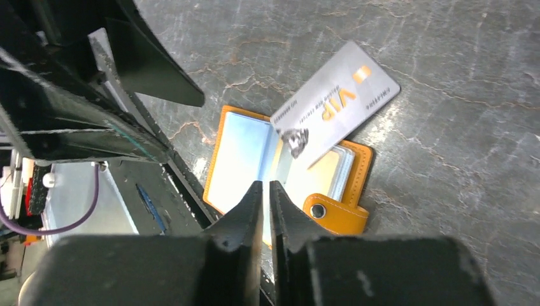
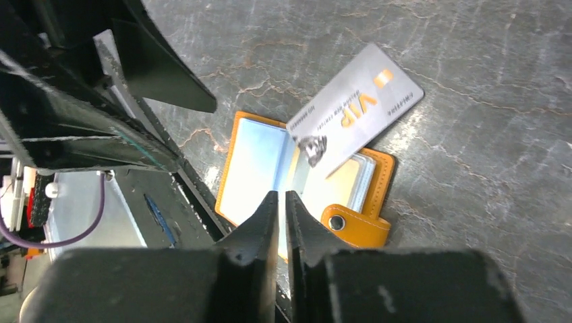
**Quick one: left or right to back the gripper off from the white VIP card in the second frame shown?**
Left.

